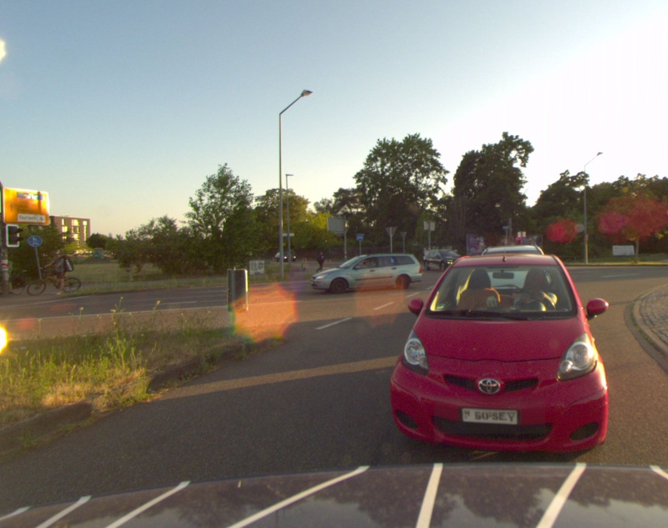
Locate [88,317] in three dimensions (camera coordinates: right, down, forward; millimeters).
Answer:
(-6550, 1482, 14045)

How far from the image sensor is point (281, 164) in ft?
82.9

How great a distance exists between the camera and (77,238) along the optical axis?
31030 mm

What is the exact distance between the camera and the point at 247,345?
7.55 meters

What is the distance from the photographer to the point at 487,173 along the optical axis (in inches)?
1852

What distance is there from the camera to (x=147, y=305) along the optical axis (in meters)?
16.5

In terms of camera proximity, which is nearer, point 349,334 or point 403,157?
point 349,334

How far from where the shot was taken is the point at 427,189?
6853 cm

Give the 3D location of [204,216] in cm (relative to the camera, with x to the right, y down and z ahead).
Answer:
(-798, -316, 3097)

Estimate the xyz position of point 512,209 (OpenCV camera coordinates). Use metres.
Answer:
(20.38, -6.21, 44.50)

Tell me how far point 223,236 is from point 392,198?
37194 mm

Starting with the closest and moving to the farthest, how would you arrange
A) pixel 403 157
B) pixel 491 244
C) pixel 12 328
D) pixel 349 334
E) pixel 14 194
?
1. pixel 349 334
2. pixel 12 328
3. pixel 14 194
4. pixel 491 244
5. pixel 403 157

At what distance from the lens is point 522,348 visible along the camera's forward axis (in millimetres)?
2942

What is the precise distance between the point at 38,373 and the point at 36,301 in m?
16.5

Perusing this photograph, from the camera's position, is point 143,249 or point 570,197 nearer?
point 143,249

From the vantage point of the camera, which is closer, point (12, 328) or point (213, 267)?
point (12, 328)

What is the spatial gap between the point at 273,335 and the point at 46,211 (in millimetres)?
18787

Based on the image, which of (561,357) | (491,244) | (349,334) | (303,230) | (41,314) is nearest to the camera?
(561,357)

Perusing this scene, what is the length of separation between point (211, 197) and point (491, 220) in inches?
1278

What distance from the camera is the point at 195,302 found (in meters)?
16.8

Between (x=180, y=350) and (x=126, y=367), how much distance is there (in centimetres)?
87

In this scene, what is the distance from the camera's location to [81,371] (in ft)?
20.7

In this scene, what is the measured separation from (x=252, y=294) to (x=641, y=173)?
1474 inches
